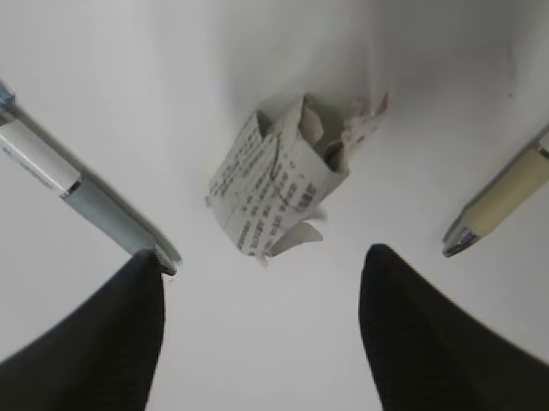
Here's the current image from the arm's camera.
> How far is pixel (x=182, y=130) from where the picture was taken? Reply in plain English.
The depth is 17.1 centimeters.
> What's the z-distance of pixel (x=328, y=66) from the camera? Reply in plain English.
Somewhere near 15.9 centimeters.
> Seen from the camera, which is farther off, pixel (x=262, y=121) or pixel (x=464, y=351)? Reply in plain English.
That's pixel (x=262, y=121).
